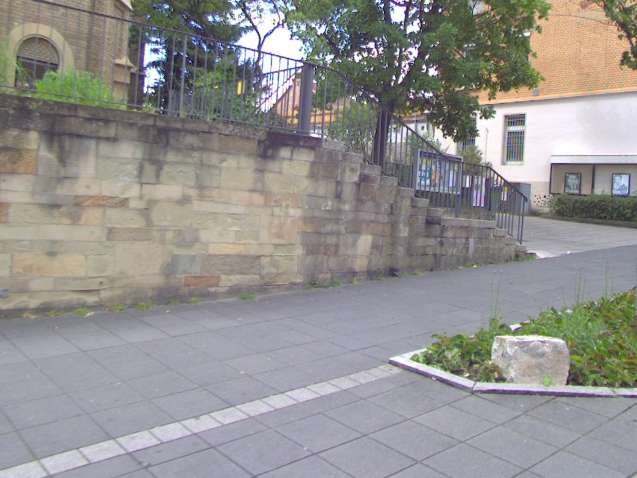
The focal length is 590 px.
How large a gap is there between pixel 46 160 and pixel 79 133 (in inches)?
16.3

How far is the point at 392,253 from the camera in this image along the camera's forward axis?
8852 millimetres

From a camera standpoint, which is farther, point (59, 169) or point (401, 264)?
point (401, 264)

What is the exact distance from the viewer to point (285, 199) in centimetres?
743

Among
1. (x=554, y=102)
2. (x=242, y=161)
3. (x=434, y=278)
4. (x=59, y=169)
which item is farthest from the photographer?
(x=554, y=102)

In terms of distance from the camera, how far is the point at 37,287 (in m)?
5.84

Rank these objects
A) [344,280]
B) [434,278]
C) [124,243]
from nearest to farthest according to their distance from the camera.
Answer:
1. [124,243]
2. [344,280]
3. [434,278]

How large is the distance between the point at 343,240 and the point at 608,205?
51.8 ft

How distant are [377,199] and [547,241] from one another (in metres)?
7.53

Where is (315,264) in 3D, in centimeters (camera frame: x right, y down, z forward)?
(-4, 31, 784)

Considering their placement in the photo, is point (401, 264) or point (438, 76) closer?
point (401, 264)

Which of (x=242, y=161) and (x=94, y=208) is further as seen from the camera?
(x=242, y=161)

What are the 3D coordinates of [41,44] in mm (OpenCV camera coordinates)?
(-6474, -4362, 13345)

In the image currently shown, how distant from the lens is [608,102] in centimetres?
2144

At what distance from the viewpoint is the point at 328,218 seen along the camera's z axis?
792 cm

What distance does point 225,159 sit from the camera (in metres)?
6.85

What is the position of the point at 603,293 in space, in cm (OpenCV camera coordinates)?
(382, 70, 809)

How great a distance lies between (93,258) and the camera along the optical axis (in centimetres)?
613

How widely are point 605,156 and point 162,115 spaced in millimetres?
19173

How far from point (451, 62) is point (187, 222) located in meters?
9.60

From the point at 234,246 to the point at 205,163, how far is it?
1008 mm

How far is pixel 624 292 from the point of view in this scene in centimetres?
738

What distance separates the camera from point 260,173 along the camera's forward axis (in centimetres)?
714
